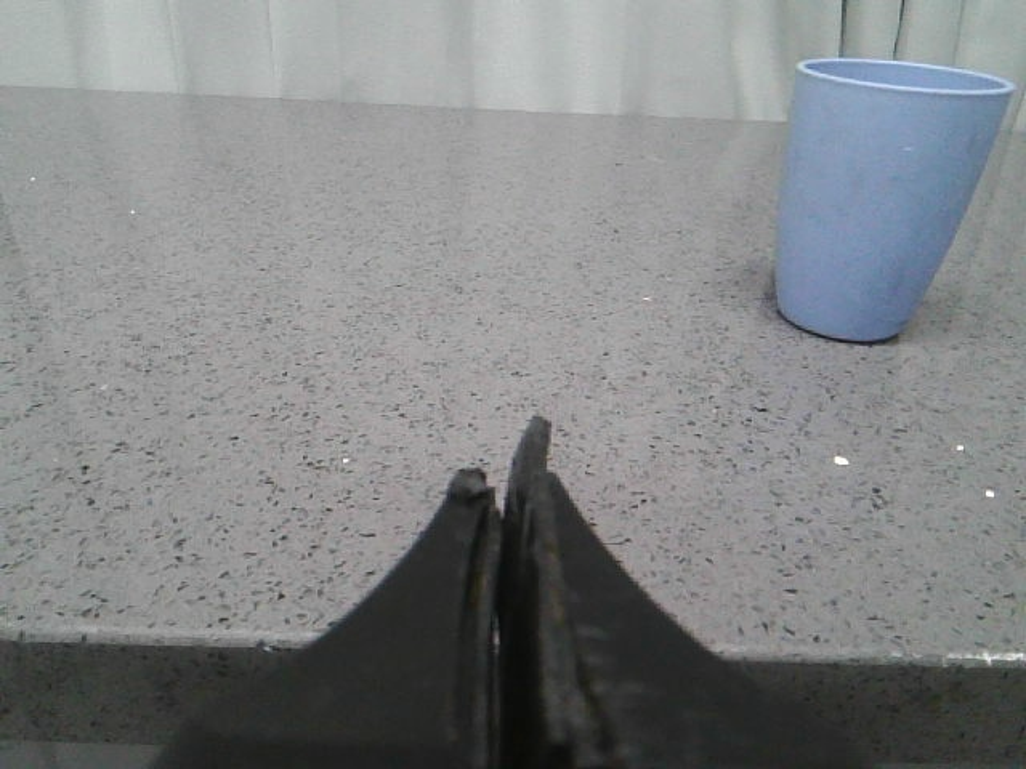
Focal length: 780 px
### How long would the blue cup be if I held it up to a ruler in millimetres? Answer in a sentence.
The true length of the blue cup, not its pixel size, is 120 mm.

